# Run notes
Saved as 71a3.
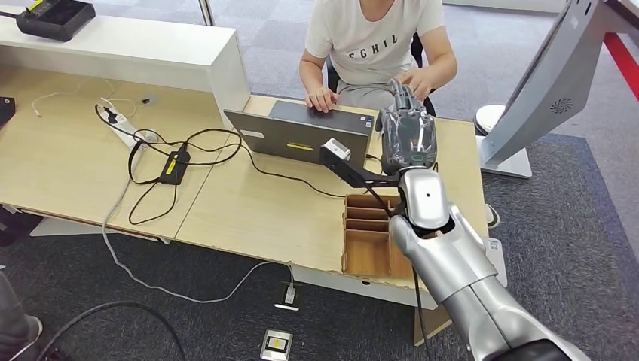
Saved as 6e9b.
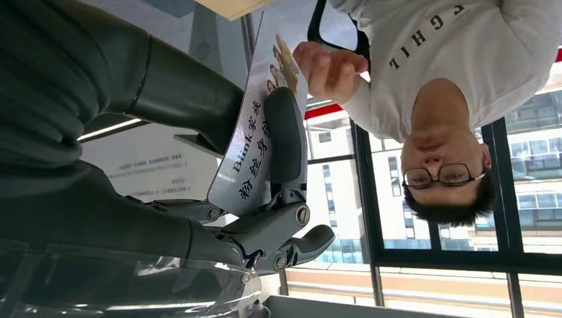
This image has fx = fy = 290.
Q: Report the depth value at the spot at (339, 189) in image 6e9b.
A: Depth: 12 ft.
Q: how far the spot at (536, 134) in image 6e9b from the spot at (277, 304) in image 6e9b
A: Around 10 ft.
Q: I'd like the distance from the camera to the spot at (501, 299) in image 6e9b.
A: Looks like 9 ft.
